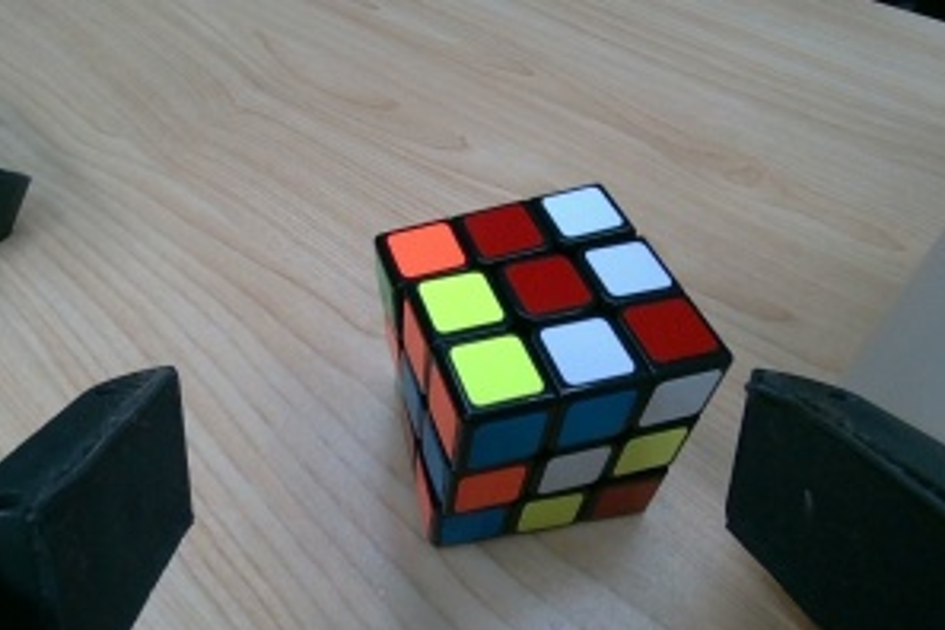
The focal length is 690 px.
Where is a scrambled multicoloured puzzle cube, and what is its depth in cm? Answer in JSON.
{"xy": [564, 357], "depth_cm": 13.1}
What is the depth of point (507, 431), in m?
0.129
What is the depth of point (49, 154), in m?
0.279
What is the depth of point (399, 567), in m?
0.166
